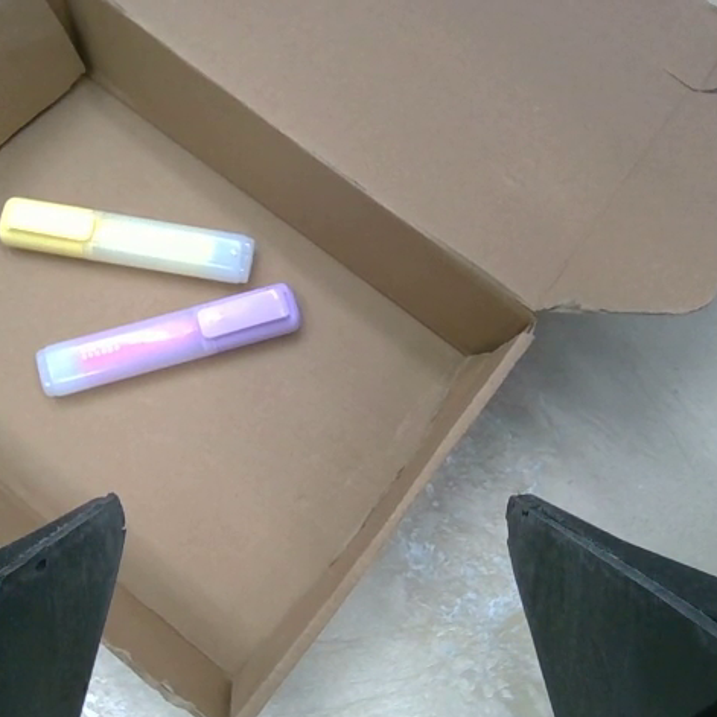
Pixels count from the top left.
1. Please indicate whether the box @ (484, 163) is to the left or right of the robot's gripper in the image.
right
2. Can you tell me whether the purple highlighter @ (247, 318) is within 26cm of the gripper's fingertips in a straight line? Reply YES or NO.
YES
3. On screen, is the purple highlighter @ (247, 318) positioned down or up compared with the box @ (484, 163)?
down
